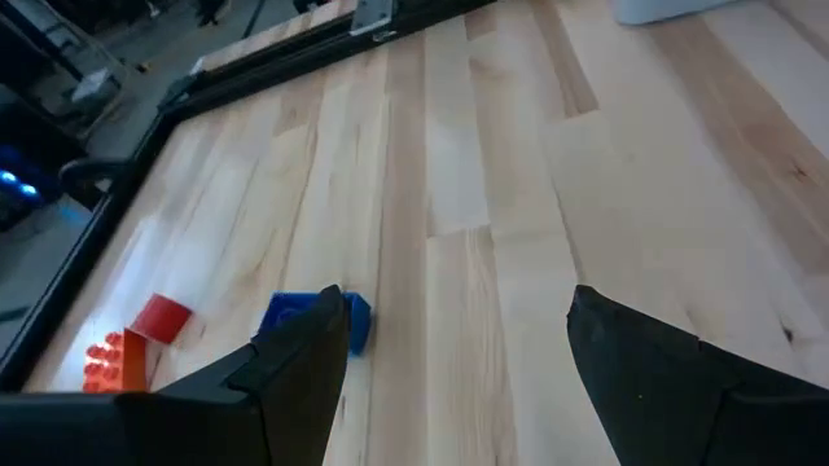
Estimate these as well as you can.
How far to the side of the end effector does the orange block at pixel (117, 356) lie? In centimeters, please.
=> Left 22.6 cm
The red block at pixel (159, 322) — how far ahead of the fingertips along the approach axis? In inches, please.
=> 6.8 in
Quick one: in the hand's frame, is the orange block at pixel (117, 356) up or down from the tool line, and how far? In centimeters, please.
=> Down 12.6 cm
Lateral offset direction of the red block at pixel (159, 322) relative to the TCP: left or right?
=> Left
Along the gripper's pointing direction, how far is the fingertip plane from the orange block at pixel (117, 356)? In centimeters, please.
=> 15.3 cm
